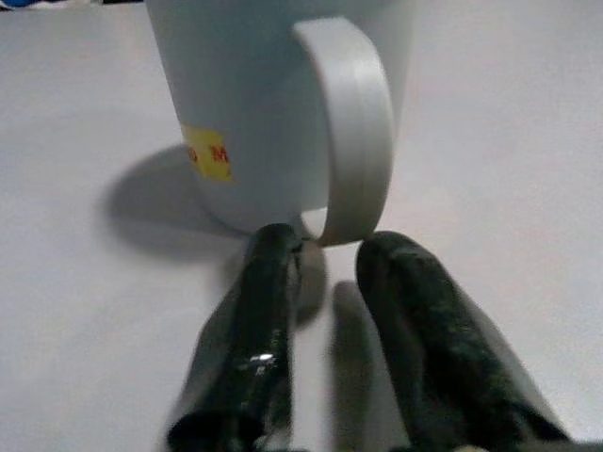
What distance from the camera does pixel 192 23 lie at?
3.65 inches

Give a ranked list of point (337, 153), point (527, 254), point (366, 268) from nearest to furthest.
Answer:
point (337, 153)
point (366, 268)
point (527, 254)

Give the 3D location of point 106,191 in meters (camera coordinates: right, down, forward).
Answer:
(-0.082, -0.012, 0.160)

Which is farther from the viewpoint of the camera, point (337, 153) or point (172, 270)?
point (172, 270)

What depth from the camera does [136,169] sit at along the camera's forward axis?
0.563ft

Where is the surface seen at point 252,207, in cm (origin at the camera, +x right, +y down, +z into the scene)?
(-1.6, -0.4, 12.6)

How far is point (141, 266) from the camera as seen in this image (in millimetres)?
126

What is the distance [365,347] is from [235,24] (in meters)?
0.085

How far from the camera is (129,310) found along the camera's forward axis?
0.368 feet

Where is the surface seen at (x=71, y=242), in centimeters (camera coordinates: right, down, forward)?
(-8.3, 0.8, 13.7)

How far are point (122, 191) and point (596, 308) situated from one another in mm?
171

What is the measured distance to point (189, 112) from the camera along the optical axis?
0.375 feet

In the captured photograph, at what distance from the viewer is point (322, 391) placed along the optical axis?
9.0cm

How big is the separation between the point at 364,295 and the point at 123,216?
99 millimetres

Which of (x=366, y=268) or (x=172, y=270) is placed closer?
(x=366, y=268)

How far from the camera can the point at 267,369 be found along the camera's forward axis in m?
0.058

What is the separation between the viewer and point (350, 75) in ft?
0.243

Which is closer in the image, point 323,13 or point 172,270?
point 323,13

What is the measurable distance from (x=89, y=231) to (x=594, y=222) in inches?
7.15

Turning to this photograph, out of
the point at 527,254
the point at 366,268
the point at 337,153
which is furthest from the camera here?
the point at 527,254

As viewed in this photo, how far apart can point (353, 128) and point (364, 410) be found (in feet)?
0.205

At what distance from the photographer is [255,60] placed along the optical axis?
9.2cm

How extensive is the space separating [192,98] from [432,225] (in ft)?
0.296
